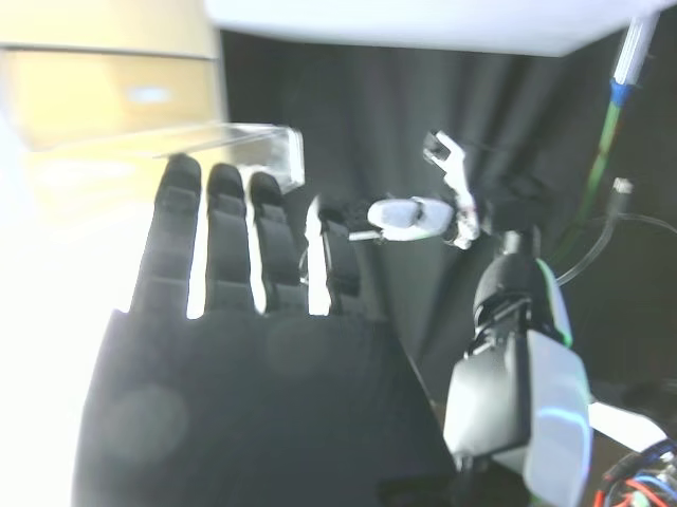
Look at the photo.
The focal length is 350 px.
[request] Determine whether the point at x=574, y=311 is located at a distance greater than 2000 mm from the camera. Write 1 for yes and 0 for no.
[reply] 0
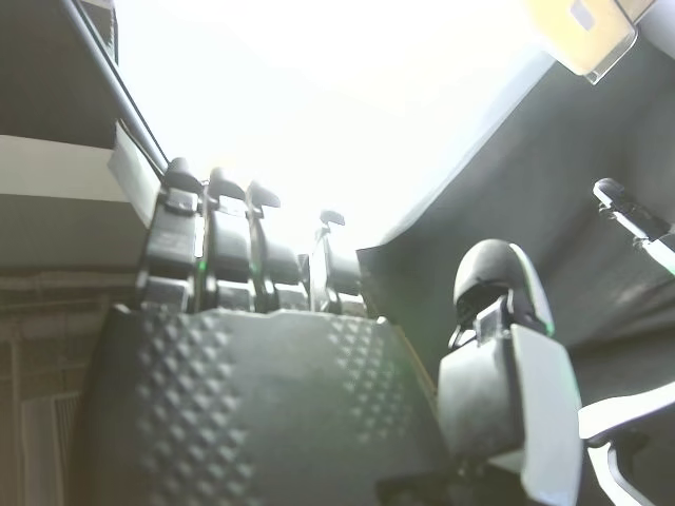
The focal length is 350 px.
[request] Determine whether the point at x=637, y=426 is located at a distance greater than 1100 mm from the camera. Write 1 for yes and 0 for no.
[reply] 0
